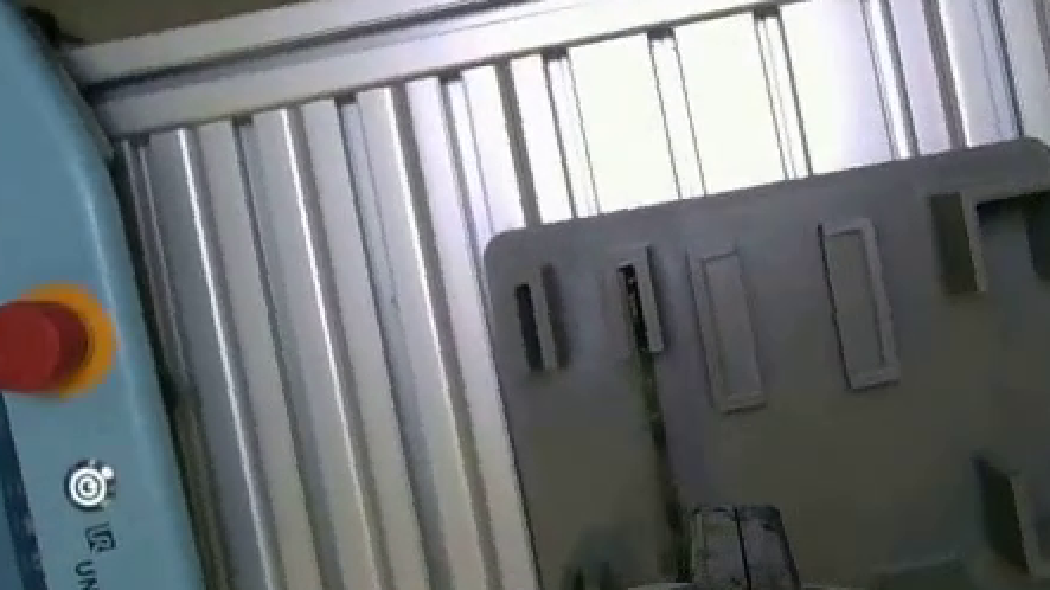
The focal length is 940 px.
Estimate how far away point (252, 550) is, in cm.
34.6
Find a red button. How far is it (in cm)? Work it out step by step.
Pixel: (31, 342)
Edges: (31, 302), (31, 392)
Size in pixels = 392 - 302 = 90 px
Actual size ~ 2.8 cm
Distance = focal length * actual size / size in pixels = 940 * 2.8 / 90 = 29.2 cm
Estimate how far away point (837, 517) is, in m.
0.331
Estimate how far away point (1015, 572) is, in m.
0.329
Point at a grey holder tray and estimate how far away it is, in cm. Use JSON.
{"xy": [859, 342], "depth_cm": 32.6}
